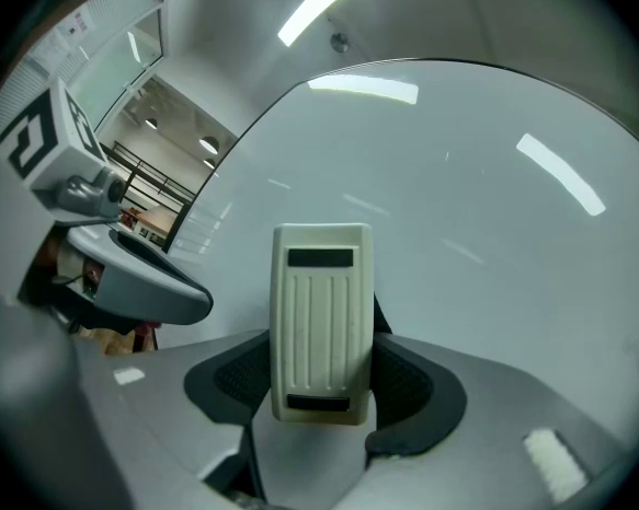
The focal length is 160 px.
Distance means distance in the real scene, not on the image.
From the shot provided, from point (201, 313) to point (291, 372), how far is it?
8.0 centimetres

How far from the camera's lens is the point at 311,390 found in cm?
7.9

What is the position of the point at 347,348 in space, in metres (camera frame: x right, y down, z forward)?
(0.015, 0.050, 0.081)

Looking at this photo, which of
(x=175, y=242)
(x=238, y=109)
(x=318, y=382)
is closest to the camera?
(x=318, y=382)

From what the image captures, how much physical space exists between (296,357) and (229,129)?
311.0 cm

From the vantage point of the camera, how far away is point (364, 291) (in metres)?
0.087

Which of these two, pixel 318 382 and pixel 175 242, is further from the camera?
pixel 175 242

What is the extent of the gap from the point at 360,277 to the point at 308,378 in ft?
0.208

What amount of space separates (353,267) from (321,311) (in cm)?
2.9

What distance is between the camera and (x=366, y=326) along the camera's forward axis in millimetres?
83

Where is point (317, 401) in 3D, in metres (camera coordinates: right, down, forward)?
(-0.002, 0.084, 0.078)

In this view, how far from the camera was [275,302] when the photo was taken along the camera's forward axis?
0.090 metres

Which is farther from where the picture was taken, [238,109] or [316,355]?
[238,109]

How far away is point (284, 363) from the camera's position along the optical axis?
0.084 m

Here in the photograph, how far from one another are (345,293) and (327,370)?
4.4 cm

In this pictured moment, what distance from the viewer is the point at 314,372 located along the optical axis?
8.1cm

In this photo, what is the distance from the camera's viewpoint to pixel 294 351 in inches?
3.30

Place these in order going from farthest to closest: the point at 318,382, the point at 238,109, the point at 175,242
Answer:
the point at 238,109 > the point at 175,242 > the point at 318,382

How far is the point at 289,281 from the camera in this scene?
92mm

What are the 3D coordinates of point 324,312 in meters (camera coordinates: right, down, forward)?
(0.003, 0.030, 0.085)

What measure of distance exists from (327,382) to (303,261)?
70 millimetres

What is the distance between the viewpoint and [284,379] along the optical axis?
82 mm

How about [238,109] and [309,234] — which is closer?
[309,234]
